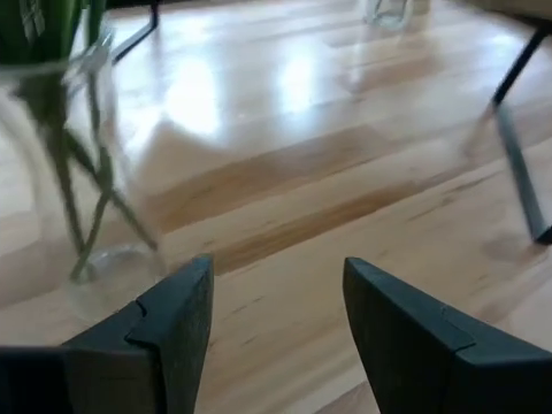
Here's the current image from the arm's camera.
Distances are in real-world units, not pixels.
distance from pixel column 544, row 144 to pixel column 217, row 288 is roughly 33.6cm
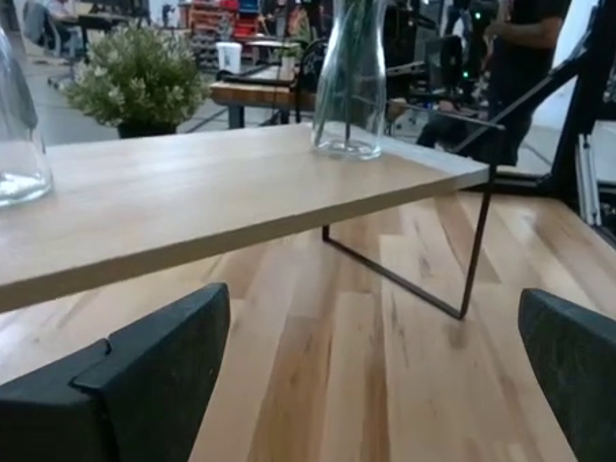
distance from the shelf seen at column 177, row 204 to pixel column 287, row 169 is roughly 9.3cm
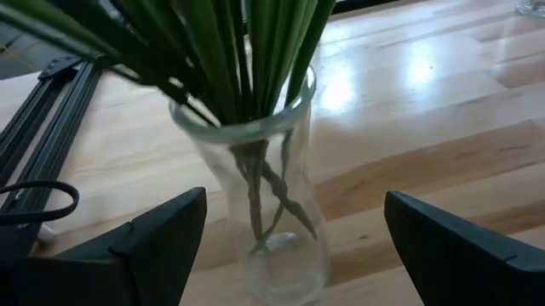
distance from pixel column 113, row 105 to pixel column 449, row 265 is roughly 39.4cm
